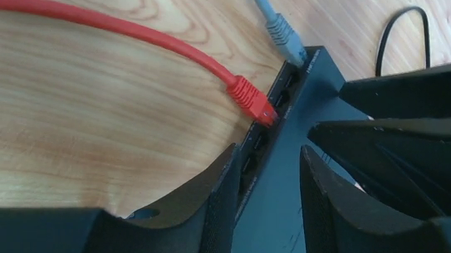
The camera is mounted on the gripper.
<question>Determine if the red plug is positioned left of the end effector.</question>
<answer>Yes</answer>
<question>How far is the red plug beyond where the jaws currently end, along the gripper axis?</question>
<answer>Along the gripper's pointing direction, the red plug lies ahead of the fingertips by 0.035 m.</answer>
